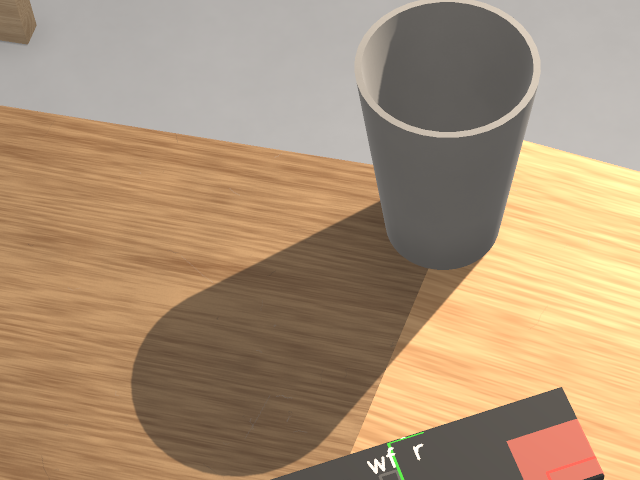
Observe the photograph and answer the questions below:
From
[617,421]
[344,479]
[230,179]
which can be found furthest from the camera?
[230,179]

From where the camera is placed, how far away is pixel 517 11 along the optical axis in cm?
195.7

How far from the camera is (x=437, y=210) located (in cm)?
68.3

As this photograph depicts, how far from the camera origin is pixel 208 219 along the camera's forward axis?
75.5 cm

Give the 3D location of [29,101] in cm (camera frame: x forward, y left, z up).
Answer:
(191.0, 35.7, 17.0)

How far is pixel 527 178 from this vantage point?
2.492ft

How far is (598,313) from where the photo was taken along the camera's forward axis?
0.714 meters

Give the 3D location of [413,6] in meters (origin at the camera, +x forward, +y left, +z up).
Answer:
(0.673, -0.041, 0.101)

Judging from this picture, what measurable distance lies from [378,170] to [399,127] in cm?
5.5

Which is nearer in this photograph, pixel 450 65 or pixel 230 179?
pixel 450 65

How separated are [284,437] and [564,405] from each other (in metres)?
0.126

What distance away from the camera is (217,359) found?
2.328 ft

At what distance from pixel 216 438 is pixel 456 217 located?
0.474 feet

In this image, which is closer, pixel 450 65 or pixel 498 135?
pixel 498 135

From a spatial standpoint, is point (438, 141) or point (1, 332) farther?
point (1, 332)

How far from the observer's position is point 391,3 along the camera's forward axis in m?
1.975

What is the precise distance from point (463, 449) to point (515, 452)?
0.069 ft

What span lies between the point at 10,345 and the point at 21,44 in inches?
51.24

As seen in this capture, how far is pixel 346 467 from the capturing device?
629mm

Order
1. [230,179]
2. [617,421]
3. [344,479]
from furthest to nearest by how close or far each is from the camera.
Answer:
[230,179] → [617,421] → [344,479]

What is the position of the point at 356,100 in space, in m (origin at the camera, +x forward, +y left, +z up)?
(1.886, -0.044, 0.170)

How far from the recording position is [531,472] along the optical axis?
62.4 centimetres

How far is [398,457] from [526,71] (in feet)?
0.569
